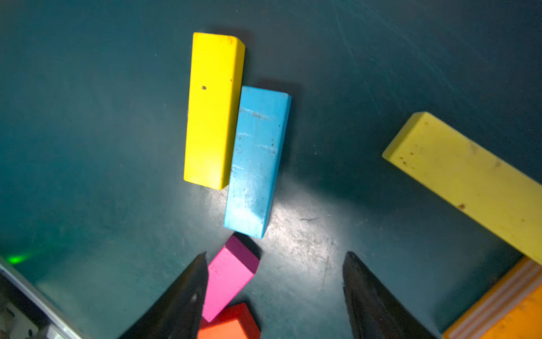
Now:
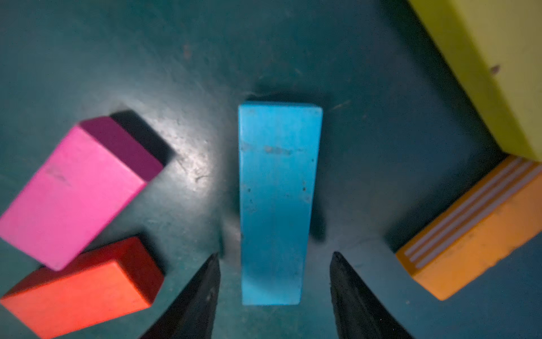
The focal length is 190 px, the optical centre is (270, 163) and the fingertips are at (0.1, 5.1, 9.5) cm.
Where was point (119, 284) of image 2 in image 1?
[239, 334]
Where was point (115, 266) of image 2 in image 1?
[236, 322]
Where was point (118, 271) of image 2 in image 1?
[238, 325]
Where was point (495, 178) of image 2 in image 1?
[517, 274]
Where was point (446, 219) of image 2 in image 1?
[480, 308]
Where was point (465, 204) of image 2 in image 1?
[495, 296]
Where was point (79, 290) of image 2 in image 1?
[218, 335]
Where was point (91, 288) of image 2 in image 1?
[225, 335]
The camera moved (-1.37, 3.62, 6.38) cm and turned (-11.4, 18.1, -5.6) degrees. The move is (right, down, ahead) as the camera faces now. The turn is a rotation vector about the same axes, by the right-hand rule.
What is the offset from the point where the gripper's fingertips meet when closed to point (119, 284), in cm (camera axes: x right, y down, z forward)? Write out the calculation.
In image 1: (239, 334)
Lens distortion: small
Corrected for the turn = (239, 334) rotated by (11.4, -18.1, 5.6) degrees = (167, 283)
Shift in x = 167 − 119 = 48 px
Pixels from centre = 167 − 270 = -103 px
Depth = (focal length × move right − pixels from centre × move ahead) ÷ shift = (190 × (-1.37) − (-103) × 6.38) ÷ 48 = (-260.3 − (-657.14)) ÷ 48 = 396.84 ÷ 48 = 8.3 cm
Right of the camera ≈ -6.6 cm
Down from the camera ≈ 4.9 cm
From the fingertips = (right, down, depth) − fingertips = (-6.6, 4.9, 8.3) − (0.1, 5.1, 9.5) = (-6.7, -0.2, -1.2) cm
If I closed now, would that point be between the fingertips? no
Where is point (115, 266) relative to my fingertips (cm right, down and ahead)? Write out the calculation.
In image 1: (236, 322)
Lens distortion: small
Corrected for the turn = (236, 322) rotated by (11.4, -18.1, 5.6) degrees = (164, 274)
Shift in x = 164 − 115 = 49 px
Pixels from centre = 164 − 270 = -106 px
Depth = (focal length × move right − pixels from centre × move ahead) ÷ shift = (190 × (-1.37) − (-106) × 6.38) ÷ 49 = (-260.3 − (-676.28)) ÷ 49 = 415.98 ÷ 49 = 8.5 cm
Right of the camera ≈ -7.0 cm
Down from the camera ≈ 4.3 cm
From the fingertips = (right, down, depth) − fingertips = (-7.0, 4.3, 8.5) − (0.1, 5.1, 9.5) = (-7.1, -0.8, -1.0) cm
If I closed now, would that point be between the fingertips? no
